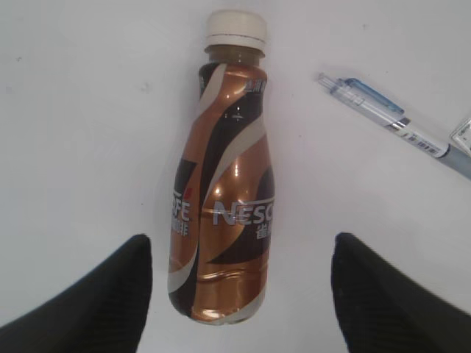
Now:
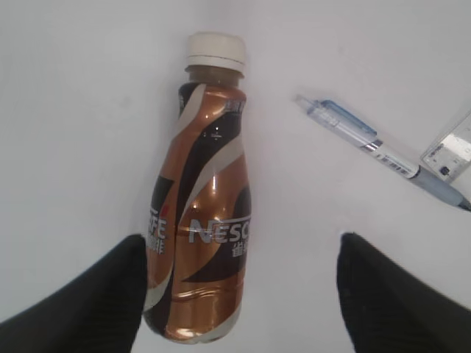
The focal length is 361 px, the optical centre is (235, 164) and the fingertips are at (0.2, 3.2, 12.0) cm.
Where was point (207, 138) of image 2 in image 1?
[228, 120]
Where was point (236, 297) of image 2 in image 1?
[261, 279]
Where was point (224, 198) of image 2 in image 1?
[247, 179]
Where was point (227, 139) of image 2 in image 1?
[249, 120]
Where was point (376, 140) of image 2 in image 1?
[403, 119]
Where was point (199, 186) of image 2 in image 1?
[222, 168]
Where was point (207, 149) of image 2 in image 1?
[229, 130]
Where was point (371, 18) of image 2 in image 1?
out of view
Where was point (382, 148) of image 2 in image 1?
[409, 126]
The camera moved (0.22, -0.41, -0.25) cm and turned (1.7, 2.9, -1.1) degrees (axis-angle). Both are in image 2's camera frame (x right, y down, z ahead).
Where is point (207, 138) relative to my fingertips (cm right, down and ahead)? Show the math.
Same point in image 1: (228, 120)
Lens distortion: small
Without the rotation = (228, 120) rotated by (-1.7, -2.9, 1.1) degrees = (210, 130)
Parallax in y = 130 - 138 = -8 px, too small to triangulate
Estimated depth ≈ 18.7 cm
Right of the camera = (x - centre x) * depth / focal length = (207 - 235) * 18.7 / 361 = -1.5 cm
Down from the camera = (y - centre y) * depth / focal length = (138 - 164) * 18.7 / 361 = -1.3 cm
From the fingertips = (right, down, depth) - fingertips = (-1.5, -1.3, 18.7) - (0.2, 3.2, 12.0) = (-1.7, -4.5, 6.7) cm
Between the fingers? no
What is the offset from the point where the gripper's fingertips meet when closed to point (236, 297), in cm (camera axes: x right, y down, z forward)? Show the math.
Same point in image 1: (261, 279)
Lens distortion: small
Without the rotation = (261, 279) rotated by (-1.7, -2.9, 1.1) degrees = (241, 291)
Parallax in y = 291 - 297 = -6 px, too small to triangulate
Estimated depth ≈ 20.0 cm
Right of the camera = (x - centre x) * depth / focal length = (236 - 235) * 20.0 / 361 = 0.1 cm
Down from the camera = (y - centre y) * depth / focal length = (297 - 164) * 20.0 / 361 = 7.4 cm
From the fingertips = (right, down, depth) - fingertips = (0.1, 7.4, 20.0) - (0.2, 3.2, 12.0) = (-0.1, 4.2, 8.0) cm
Between the fingers? no
